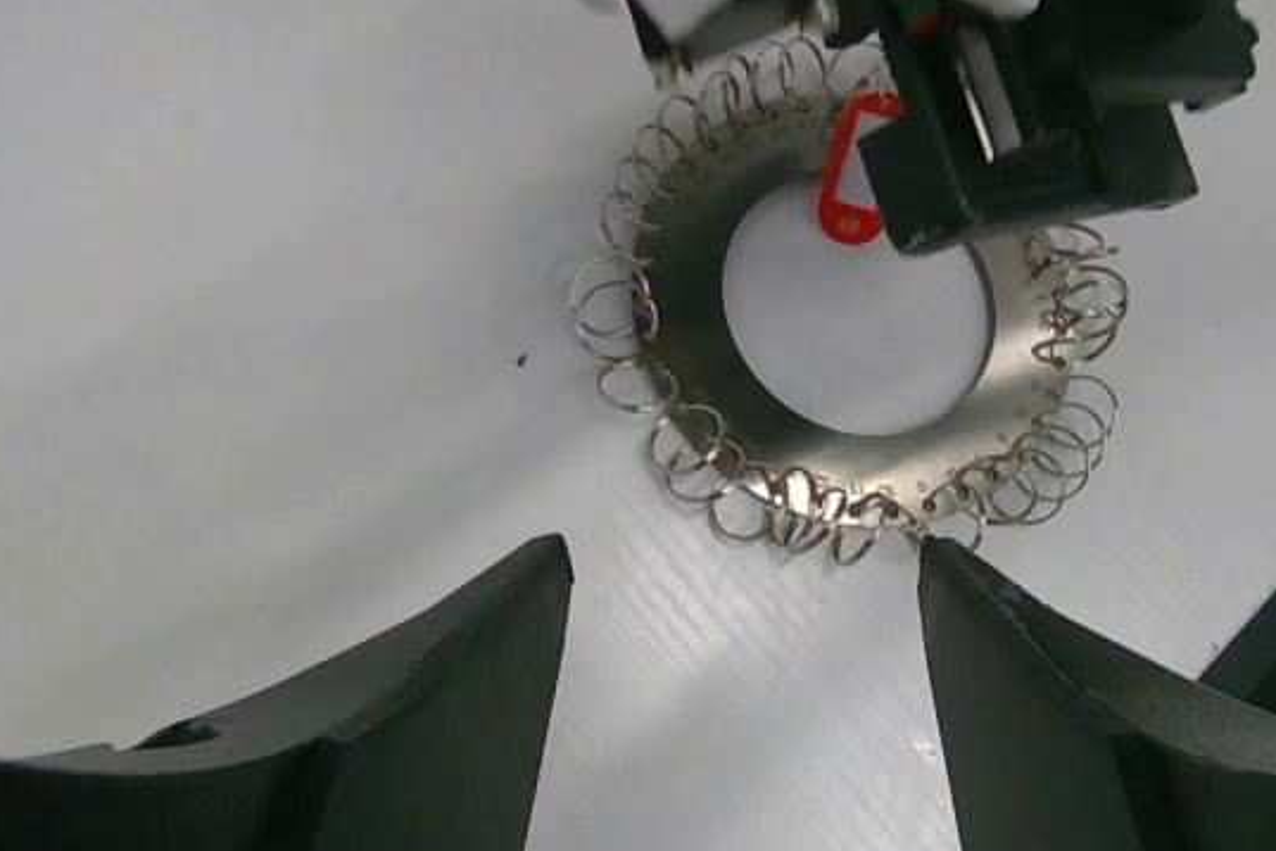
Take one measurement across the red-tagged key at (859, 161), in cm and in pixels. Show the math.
Actual size: about 4.9 cm
Endpoints: (846, 243), (871, 93)
Size in pixels = sqrt((871 - 846)^2 + (243 - 93)^2) = 152 px
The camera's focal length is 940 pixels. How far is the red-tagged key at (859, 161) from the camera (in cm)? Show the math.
Depth = focal length * actual size / size in pixels = 940 * 4.9 / 152 = 30.3 cm
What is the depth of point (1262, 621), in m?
0.284
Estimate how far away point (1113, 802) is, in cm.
7.0
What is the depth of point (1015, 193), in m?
0.151
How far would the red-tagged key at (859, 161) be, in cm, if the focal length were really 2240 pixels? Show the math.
Depth = focal length * actual size / size in pixels = 2240 * 4.9 / 152 = 72.2 cm
